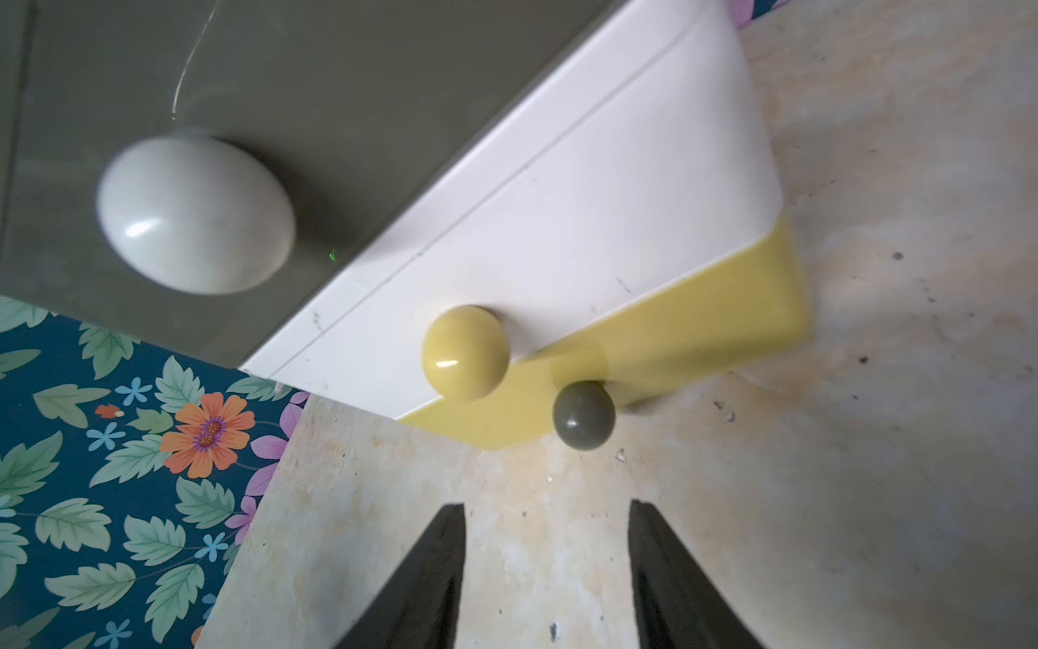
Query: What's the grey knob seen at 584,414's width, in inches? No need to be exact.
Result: 1 inch
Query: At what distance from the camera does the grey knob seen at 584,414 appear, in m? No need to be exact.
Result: 0.15 metres
